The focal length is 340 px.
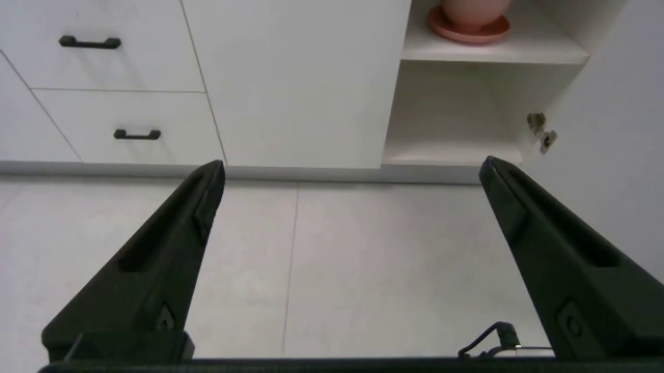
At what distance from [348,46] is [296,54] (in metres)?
0.096

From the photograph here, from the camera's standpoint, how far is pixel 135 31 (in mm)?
607

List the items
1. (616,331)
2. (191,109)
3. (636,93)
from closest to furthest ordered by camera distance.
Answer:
(616,331) < (636,93) < (191,109)

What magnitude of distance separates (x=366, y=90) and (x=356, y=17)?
0.475 feet

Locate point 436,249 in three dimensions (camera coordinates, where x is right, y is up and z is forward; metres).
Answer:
(0.250, -0.130, 0.823)

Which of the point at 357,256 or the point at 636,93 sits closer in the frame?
the point at 636,93

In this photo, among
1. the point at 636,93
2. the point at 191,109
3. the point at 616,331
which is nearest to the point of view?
the point at 616,331

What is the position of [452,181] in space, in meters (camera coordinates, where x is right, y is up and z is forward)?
(0.333, 0.036, 0.947)

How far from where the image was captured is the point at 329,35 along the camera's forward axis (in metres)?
0.604

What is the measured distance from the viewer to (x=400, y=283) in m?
0.766

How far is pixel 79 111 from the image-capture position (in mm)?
739

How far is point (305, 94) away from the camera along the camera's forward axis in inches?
27.30

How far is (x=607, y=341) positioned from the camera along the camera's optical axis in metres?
0.073

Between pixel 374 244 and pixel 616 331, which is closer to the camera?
pixel 616 331

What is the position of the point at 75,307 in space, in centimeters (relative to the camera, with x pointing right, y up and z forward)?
(-5.3, -2.3, 7.1)

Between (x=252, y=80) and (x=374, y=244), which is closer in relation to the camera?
(x=252, y=80)

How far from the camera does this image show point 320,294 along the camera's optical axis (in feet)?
2.439

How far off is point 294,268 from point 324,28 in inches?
19.66

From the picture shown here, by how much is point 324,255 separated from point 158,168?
509 millimetres

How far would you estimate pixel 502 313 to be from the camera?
0.727 meters

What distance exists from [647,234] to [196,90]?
86.7 cm

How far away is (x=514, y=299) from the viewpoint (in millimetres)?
747

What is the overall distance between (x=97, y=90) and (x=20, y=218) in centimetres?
43.3
